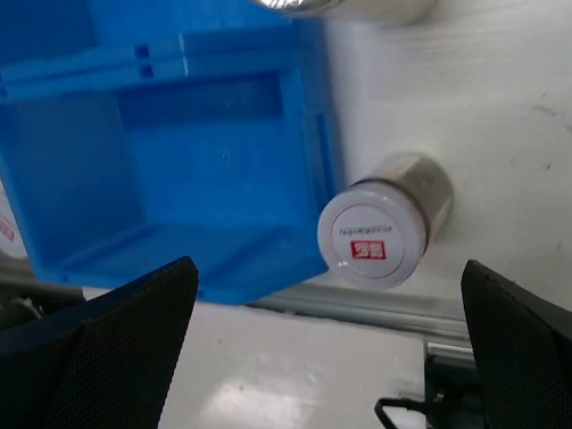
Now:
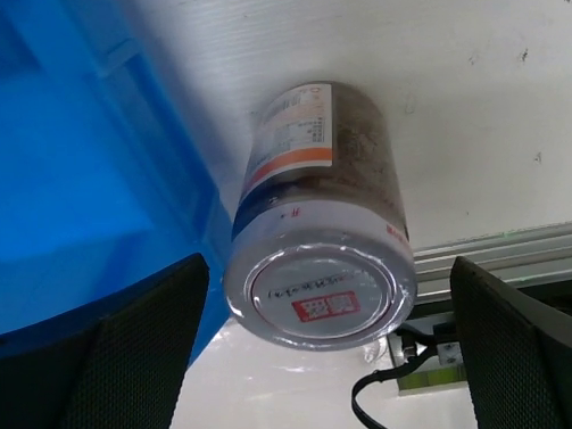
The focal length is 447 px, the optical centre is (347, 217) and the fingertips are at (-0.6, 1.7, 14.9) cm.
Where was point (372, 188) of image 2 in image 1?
[417, 200]
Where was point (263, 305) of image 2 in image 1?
[335, 238]
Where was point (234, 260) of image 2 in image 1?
[333, 204]
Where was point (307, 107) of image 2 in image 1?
[401, 159]
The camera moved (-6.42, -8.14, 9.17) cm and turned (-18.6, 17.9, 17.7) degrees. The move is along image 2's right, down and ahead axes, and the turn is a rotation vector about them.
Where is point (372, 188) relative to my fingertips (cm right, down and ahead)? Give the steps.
In image 1: (417, 200)
Lens distortion: small
With the camera's turn undone = (417, 200) rotated by (18.6, -17.9, -17.7) degrees = (244, 48)
Shift in y = 48 - 188 = -140 px
Pixels from centre = 48 - 217 = -169 px
Depth = (focal length * move down - pixels from centre * move ahead) / shift = (447 * (-8.14) - (-169) * 9.17) / (-140) = (-3638.58 - (-1549.73)) / (-140) = -2088.85 / (-140) = 14.9 cm
Right of the camera = (x - centre x) * depth / focal length = (372 - 347) * 14.9 / 447 = 0.8 cm
Down from the camera = (y - centre y) * depth / focal length = (188 - 217) * 14.9 / 447 = -1.0 cm
From the fingertips = (right, down, depth) - fingertips = (0.8, -1.0, 14.9) - (-0.6, 1.7, 14.9) = (1.4, -2.7, 0.0) cm
Is that point where the fingertips would close? no
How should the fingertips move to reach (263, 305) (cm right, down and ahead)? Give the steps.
In image 1: (335, 238)
Lens distortion: small
With the camera's turn undone = (335, 238) rotated by (18.6, -17.9, -17.7) degrees = (171, 114)
Shift in y = 114 - 305 = -191 px
Pixels from centre = 114 - 217 = -103 px
Depth = (focal length * move down - pixels from centre * move ahead) / shift = (447 * (-8.14) - (-103) * 9.17) / (-191) = (-3638.58 - (-944.51)) / (-191) = -2694.07 / (-191) = 14.1 cm
Right of the camera = (x - centre x) * depth / focal length = (263 - 347) * 14.1 / 447 = -2.6 cm
Down from the camera = (y - centre y) * depth / focal length = (305 - 217) * 14.1 / 447 = 2.8 cm
From the fingertips = (right, down, depth) - fingertips = (-2.6, 2.8, 14.1) - (-0.6, 1.7, 14.9) = (-2.0, 1.1, -0.8) cm
Is that point where the fingertips would close? maybe
